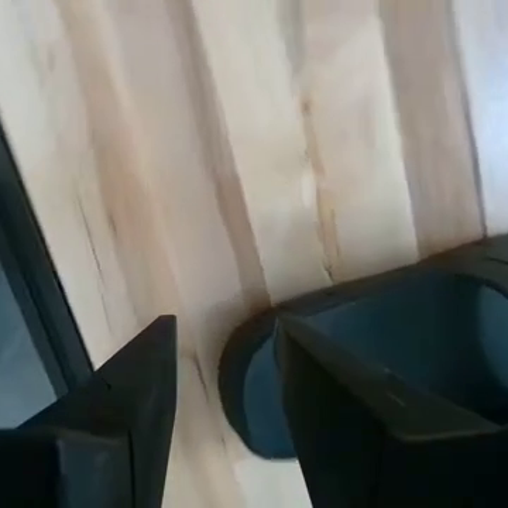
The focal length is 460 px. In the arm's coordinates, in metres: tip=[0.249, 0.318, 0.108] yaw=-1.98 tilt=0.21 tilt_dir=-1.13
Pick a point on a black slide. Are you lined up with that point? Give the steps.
Black slide: pixel (435, 346)
Going straight down, the gripper lands at: (177, 244)
Error right in the picture ≈ 0.139 m
Error up in the picture ≈ -0.057 m
Picture right, in the arm's axes = (cos(yaw), sin(yaw)) = (cos(-1.98), sin(-1.98)) = (-0.398, -0.917)
Picture up, in the arm's axes = (-sin(yaw), cos(yaw)) = (0.917, -0.398)
Move = error right * picture right + error up * picture up = 0.139 * (-0.398, -0.917) + (-0.057) * (0.917, -0.398) = (-0.108, -0.105) m
Goal = tip + move = (0.249, 0.318) + (-0.108, -0.105) = (0.141, 0.213) m
Distance to move = sqrt((-0.108)^2 + (-0.105)^2) = 0.151 m
Lined up (within 0.02 m)? 0.151 >= 0.02, so no
